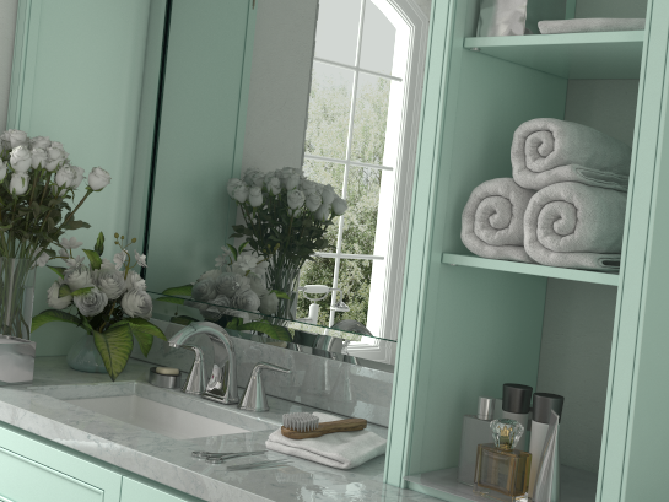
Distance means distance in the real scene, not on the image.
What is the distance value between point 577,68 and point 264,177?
1065 millimetres

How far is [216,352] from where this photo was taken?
2794 millimetres

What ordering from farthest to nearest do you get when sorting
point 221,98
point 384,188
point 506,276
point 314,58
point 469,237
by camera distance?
point 221,98, point 314,58, point 384,188, point 506,276, point 469,237

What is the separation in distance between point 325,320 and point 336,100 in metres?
0.58

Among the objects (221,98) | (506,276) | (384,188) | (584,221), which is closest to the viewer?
(584,221)

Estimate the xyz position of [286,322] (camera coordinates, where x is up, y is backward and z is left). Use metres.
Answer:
(-0.19, -2.90, 0.13)

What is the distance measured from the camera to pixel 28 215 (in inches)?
112

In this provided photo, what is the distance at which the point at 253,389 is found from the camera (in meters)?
2.70

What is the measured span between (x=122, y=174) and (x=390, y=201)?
103cm

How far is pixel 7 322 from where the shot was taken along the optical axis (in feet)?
9.34

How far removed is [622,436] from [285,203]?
4.51 ft

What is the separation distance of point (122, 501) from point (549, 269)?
3.19 feet

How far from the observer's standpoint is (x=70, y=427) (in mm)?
2319

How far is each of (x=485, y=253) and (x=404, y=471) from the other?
0.44 m

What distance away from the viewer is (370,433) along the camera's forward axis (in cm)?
238

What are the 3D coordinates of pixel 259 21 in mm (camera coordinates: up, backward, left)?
(644, -3034, 210)

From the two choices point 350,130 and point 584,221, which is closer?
point 584,221

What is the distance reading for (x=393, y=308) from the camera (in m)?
2.67

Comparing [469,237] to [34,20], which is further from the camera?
[34,20]

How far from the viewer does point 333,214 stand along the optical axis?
2.82m

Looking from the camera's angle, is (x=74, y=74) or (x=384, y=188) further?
(x=74, y=74)

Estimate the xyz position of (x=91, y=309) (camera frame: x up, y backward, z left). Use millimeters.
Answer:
(-158, -2928, 655)

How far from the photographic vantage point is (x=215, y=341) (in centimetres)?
277
